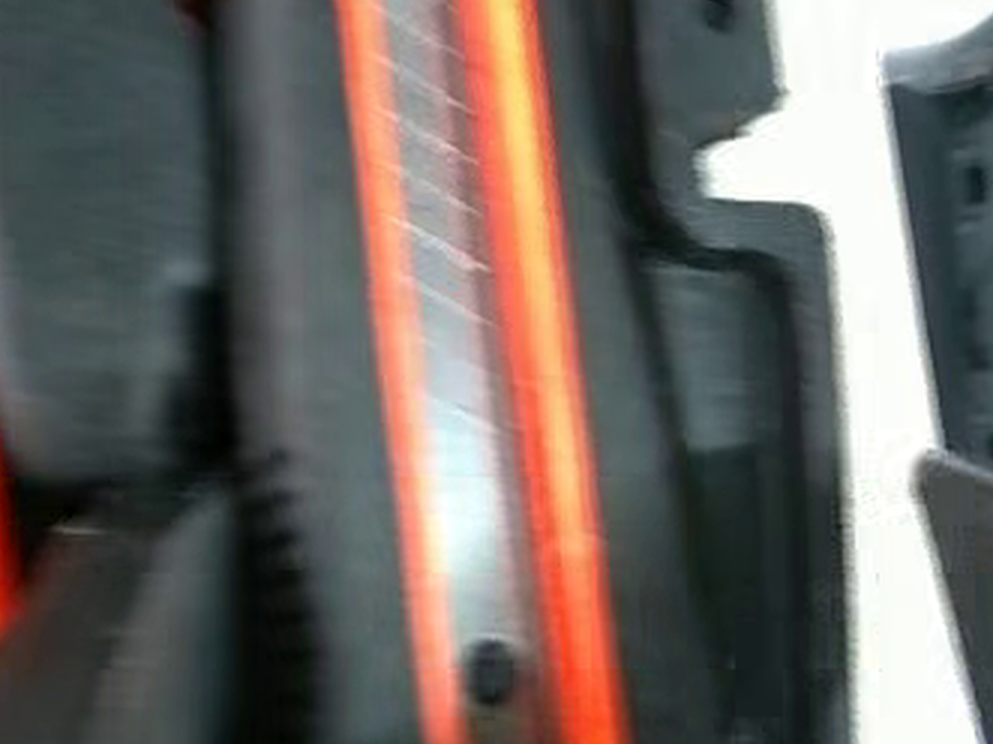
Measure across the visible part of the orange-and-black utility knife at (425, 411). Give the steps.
Physical size ≈ 3.5 cm
Edges: (242, 415), (662, 406)
Size in the image = √((662 - 242)² + (415 - 406)²) = 420 px
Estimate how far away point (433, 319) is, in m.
0.098
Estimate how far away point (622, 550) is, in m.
0.098
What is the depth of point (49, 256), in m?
0.090
